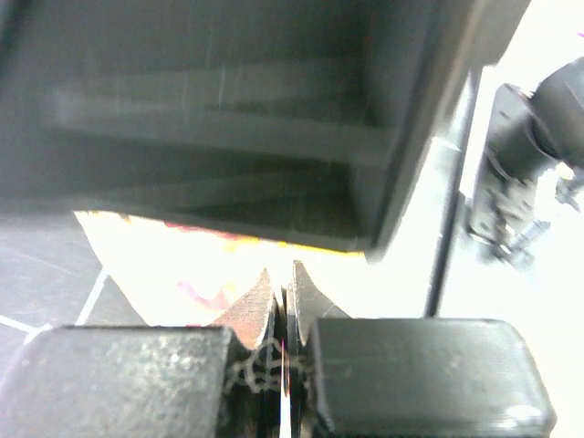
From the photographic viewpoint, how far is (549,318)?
0.35m

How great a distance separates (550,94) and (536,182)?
127mm

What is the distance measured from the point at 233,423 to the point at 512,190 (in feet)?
1.37

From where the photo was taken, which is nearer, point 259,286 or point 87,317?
point 259,286

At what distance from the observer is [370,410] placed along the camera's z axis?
29 millimetres

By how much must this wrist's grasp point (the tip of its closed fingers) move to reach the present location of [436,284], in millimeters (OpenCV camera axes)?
(144, 44, 199)

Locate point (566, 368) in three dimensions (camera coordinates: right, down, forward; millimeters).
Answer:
(260, 140, 337)

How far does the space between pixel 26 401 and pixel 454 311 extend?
36.6 cm

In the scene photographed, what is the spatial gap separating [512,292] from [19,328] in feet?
1.47

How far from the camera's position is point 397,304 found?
0.34 metres

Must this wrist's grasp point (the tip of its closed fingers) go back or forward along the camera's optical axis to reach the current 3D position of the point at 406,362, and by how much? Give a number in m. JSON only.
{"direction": "back", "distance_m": 0.117}

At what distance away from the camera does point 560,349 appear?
34.1cm

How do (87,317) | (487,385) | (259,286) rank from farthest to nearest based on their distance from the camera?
(87,317) → (259,286) → (487,385)

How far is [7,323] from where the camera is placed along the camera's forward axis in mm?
295

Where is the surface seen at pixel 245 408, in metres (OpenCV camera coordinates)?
(-0.006, 0.026, 0.049)

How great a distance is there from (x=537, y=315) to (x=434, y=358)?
397 mm

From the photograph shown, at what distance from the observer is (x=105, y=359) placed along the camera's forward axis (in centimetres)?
3.2

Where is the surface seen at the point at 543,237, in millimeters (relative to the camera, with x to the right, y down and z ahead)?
(264, 18, 373)

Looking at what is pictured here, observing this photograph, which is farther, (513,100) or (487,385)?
(513,100)

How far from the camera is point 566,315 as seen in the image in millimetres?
352

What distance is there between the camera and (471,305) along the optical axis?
345 mm

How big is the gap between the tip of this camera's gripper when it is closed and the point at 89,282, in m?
0.24

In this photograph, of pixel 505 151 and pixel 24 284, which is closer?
pixel 24 284

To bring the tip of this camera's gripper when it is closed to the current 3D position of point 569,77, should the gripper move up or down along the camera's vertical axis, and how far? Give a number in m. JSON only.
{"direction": "up", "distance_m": 0.129}

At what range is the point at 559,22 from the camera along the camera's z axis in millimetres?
463

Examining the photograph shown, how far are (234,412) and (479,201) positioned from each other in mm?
389

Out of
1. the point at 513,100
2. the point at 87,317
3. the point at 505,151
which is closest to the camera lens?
the point at 87,317
